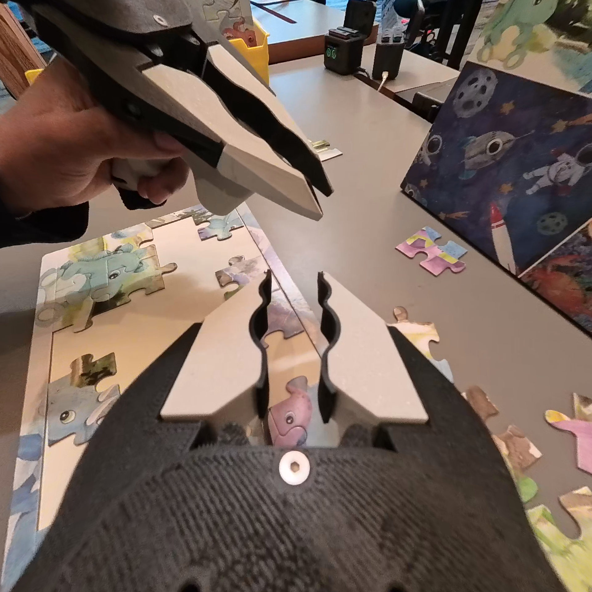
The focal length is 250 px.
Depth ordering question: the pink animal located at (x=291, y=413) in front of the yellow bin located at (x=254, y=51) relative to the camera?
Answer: yes
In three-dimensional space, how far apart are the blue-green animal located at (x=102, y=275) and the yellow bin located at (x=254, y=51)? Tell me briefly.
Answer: It comes to 32.7 centimeters.
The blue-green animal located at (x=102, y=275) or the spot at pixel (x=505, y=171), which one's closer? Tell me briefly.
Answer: Should be the spot at pixel (x=505, y=171).
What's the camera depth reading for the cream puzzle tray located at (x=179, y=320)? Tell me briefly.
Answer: Estimated at 20.7 centimeters.
